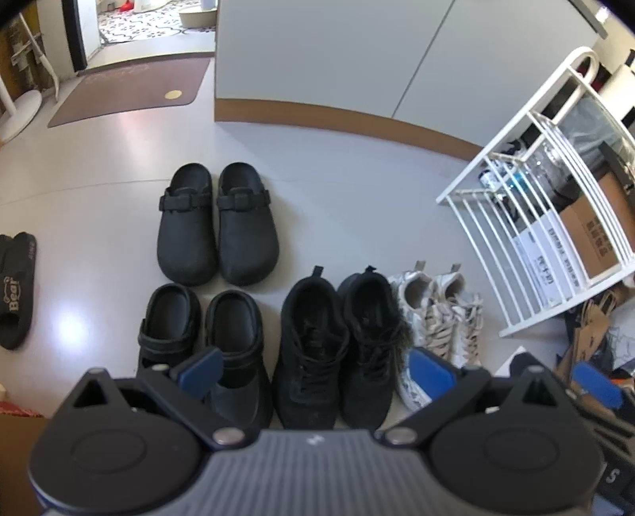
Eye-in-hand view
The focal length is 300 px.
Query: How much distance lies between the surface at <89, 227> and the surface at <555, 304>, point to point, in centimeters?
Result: About 125.4 centimeters
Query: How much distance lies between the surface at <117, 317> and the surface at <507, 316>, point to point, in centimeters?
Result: About 86.2 centimeters
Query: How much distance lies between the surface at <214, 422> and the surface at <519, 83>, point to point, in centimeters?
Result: About 98.8 centimeters
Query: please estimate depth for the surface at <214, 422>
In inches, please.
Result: About 2.6 inches
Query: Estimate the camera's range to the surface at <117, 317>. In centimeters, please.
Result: About 45.8 centimeters
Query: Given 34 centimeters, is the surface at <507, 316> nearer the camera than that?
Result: No
